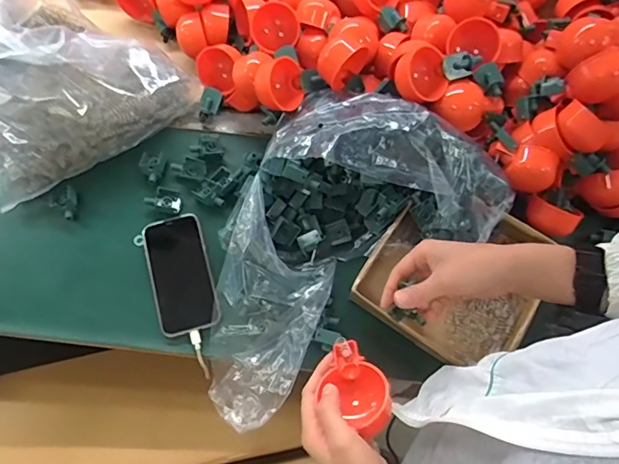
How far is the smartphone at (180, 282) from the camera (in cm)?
61.8
